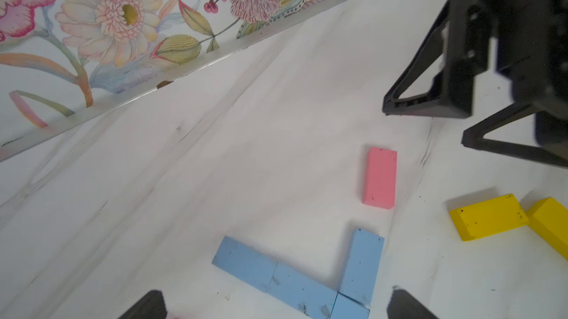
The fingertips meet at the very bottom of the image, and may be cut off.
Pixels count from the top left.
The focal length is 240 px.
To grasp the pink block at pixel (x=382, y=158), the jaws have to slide right.
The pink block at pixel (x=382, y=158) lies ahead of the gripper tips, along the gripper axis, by 7.0in.
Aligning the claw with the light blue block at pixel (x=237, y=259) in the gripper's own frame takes 1.6in left and 3.5in down.
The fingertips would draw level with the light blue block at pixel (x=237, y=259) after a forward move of 4.2in.
